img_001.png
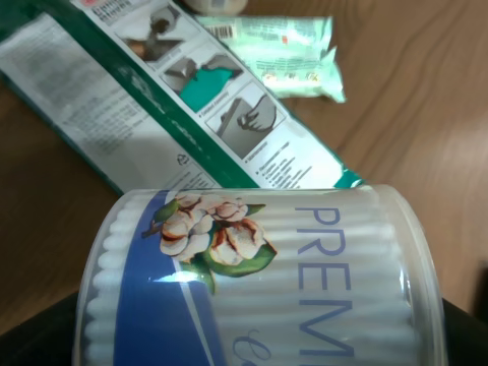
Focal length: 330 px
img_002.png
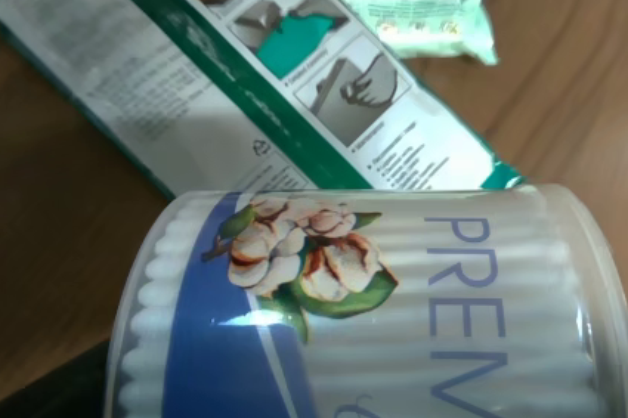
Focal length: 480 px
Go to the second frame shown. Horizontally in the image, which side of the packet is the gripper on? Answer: right
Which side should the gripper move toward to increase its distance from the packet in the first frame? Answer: right
